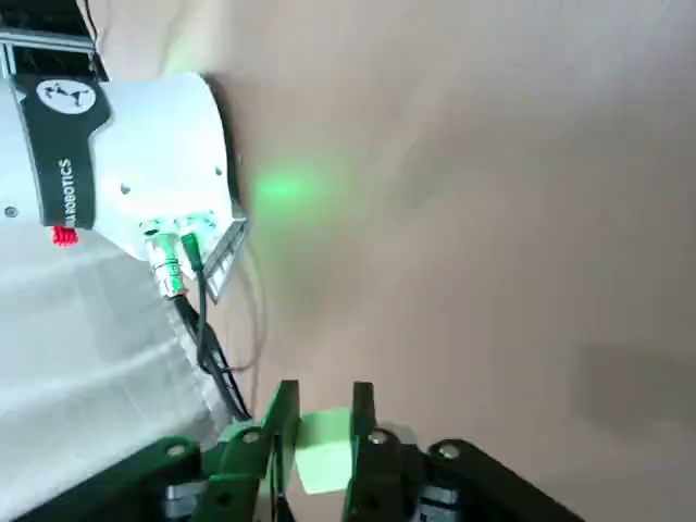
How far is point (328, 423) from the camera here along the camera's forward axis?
144mm

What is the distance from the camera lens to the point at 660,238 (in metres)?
0.14

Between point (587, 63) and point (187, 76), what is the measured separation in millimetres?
357

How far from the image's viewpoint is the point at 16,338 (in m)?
0.67

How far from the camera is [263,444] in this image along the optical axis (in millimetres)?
107

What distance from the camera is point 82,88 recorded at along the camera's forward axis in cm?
32.8

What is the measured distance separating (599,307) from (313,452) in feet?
0.40

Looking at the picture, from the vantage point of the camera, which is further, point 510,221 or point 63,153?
point 63,153

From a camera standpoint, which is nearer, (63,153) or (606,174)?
(606,174)

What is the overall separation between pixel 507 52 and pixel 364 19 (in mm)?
92

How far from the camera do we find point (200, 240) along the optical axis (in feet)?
1.46

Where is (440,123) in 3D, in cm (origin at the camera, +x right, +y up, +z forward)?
(4.4, 6.9, 20.1)

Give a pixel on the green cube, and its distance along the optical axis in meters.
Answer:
[324, 456], 0.138 meters

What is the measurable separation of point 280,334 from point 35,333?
1.794ft

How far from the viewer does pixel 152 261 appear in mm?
430

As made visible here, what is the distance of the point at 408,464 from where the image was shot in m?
0.10

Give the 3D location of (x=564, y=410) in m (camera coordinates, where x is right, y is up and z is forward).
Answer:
(0.094, -0.063, 0.183)

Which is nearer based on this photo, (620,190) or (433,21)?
(620,190)
